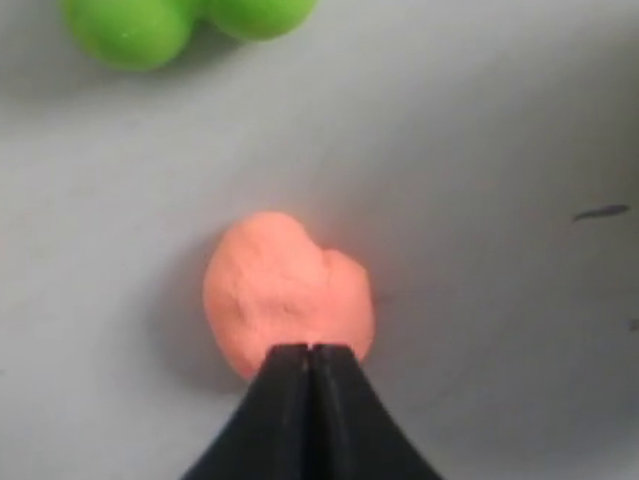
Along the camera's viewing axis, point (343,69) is 6.9in out.
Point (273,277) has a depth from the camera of 6.5in.
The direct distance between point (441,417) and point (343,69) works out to 3.8in.
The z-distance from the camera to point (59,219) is 7.2in.
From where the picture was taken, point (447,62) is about 6.9in away.
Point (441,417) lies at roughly 7.7in from the camera.
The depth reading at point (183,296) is 7.4in.
